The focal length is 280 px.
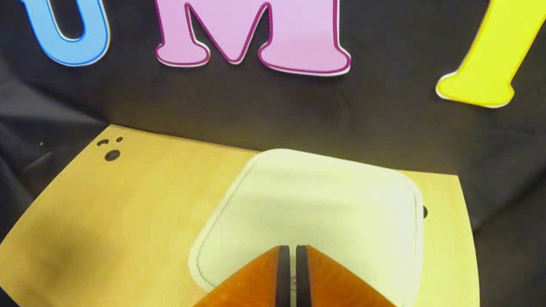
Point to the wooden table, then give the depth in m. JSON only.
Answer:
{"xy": [125, 226], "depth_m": 0.543}

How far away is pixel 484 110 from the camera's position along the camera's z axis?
382 mm

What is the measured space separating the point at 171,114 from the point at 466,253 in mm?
764

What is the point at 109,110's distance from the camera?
71.9 centimetres

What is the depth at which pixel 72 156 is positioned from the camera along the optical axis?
86.1cm

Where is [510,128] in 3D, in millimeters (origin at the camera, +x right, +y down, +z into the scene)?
(460, -45, 391)

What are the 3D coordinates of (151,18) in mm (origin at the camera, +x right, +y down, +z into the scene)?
(-213, -255, 389)

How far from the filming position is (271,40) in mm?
383

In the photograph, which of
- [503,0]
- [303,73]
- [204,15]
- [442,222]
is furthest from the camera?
[442,222]

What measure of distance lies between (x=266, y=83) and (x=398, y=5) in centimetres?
26.4

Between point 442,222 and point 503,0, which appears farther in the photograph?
point 442,222

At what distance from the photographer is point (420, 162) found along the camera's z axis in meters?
0.58

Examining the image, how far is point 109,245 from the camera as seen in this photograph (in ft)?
1.64

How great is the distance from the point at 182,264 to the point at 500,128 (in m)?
0.69

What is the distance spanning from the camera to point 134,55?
0.47 meters

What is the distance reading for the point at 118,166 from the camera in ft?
2.29

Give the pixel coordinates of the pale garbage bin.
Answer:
(310, 222)

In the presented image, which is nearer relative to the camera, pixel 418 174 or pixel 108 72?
pixel 108 72

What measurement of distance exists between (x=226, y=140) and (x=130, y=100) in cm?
27.9
